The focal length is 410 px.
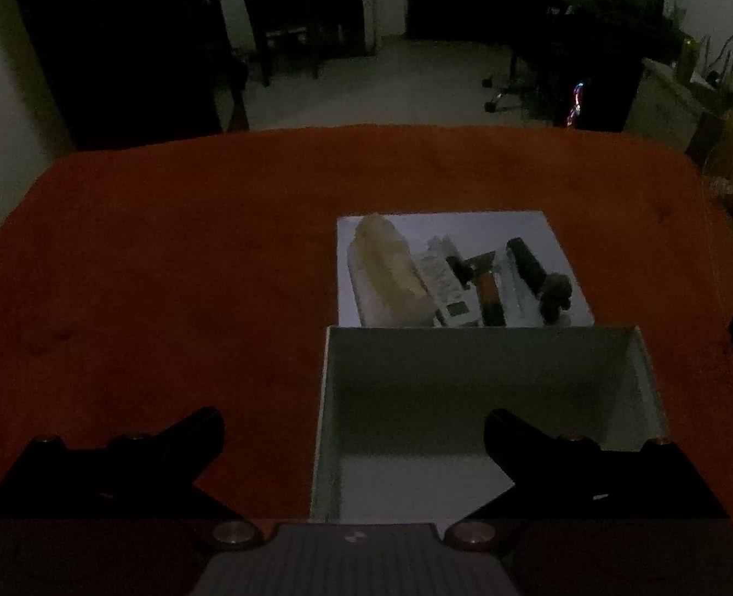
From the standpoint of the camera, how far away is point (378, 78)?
215.1 centimetres

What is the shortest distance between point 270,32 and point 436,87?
3.644 feet

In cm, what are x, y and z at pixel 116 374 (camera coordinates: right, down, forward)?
(-37.0, 11.0, 51.7)

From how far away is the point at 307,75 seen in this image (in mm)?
2259

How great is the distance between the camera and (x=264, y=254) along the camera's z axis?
65.6 centimetres

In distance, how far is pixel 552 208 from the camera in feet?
2.320

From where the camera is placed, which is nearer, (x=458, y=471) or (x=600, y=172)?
(x=458, y=471)

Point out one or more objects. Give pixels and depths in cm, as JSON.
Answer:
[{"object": "open white cardboard box", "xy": [485, 363], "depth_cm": 43.9}]

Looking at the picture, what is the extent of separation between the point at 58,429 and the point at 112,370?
5.16 inches

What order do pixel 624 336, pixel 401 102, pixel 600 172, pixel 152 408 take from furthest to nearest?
pixel 401 102 → pixel 600 172 → pixel 152 408 → pixel 624 336

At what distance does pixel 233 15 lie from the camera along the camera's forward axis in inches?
80.37

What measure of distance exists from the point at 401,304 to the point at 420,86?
1.969 metres

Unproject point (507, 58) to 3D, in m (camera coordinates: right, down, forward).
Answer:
(0.973, -1.646, 2.336)

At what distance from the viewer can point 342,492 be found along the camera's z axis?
16.31 inches

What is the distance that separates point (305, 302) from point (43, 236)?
68.9 centimetres

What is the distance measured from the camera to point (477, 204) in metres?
0.716

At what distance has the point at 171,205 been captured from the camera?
2.472ft

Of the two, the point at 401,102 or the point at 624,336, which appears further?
the point at 401,102
